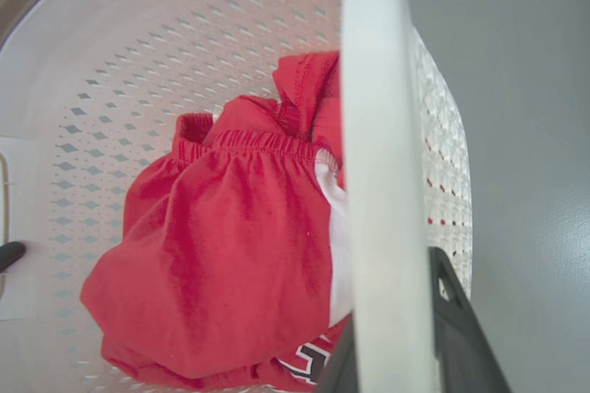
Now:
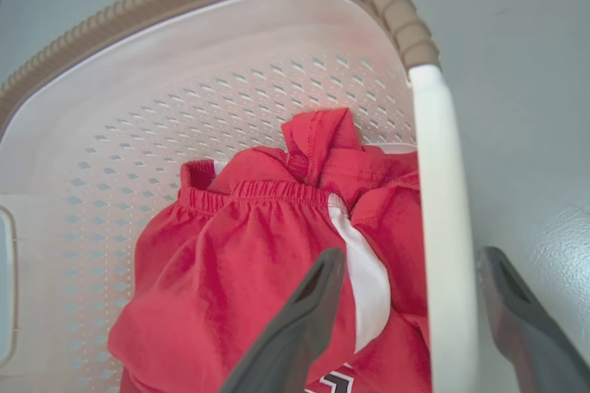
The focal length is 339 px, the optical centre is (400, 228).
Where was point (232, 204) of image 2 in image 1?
[212, 154]
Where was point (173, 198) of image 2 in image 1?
[168, 151]
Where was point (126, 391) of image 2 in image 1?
[105, 345]
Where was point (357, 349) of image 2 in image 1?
[332, 322]
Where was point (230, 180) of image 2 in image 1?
[217, 131]
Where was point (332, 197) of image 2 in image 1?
[321, 153]
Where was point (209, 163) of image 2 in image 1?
[206, 116]
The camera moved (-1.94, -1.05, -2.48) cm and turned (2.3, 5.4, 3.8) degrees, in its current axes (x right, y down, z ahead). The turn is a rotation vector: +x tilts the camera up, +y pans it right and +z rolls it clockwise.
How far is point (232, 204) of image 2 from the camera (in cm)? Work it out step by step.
Same point in image 1: (212, 154)
Lens distortion: small
Without the rotation = (212, 154) rotated by (-2.3, -5.4, -3.8) degrees = (165, 178)
Disparity in x = 165 - 232 = -67 px
Pixels from centre = 165 - 400 = -235 px
Depth = (focal length * move right - pixels from centre * move ahead) / disparity = (339 * (-1.94) - (-235) * (-2.48)) / (-67) = (-657.66 - 582.8) / (-67) = -1240.46 / (-67) = 18.5 cm
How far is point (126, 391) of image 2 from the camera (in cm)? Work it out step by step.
Same point in image 1: (105, 345)
Lens distortion: too large to triangulate
Depth by eye ≈ 19.9 cm
